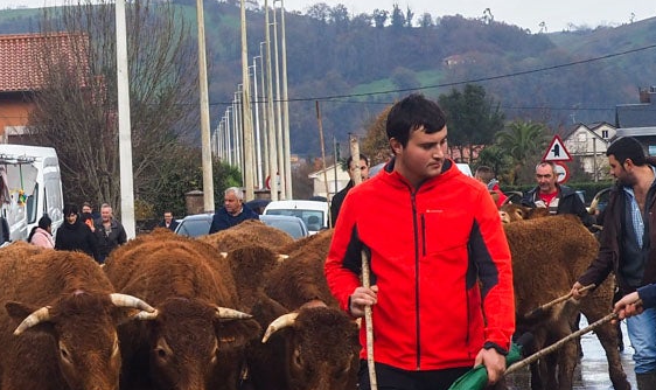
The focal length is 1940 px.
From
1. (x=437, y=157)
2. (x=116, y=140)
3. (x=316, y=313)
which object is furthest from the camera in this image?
(x=116, y=140)

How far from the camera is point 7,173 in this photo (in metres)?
38.3

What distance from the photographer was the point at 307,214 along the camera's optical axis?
127 ft

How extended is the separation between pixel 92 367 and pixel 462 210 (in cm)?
307

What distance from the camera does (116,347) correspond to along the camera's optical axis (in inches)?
417

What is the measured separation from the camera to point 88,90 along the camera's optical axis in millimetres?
54015

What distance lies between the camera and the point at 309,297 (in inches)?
466

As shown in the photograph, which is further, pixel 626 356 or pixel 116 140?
pixel 116 140

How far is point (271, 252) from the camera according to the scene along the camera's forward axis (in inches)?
558

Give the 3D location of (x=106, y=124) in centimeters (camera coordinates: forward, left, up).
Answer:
(5317, 607, 196)

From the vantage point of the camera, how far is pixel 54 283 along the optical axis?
452 inches

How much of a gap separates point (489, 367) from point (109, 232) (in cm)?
2354

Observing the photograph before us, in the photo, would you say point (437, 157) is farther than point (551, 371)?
No

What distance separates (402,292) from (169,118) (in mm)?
47125

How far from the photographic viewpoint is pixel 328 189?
70675 millimetres

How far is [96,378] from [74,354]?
0.19 metres

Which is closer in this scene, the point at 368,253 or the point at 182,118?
the point at 368,253

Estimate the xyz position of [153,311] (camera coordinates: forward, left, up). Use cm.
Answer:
(1097, 99, -66)

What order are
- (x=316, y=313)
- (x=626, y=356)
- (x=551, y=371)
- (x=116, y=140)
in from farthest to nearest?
(x=116, y=140) → (x=626, y=356) → (x=551, y=371) → (x=316, y=313)

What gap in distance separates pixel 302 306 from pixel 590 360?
11798mm

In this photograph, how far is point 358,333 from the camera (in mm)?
10881

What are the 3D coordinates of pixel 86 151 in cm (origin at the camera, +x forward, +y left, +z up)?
(5298, 660, 122)

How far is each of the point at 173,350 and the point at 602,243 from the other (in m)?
5.26
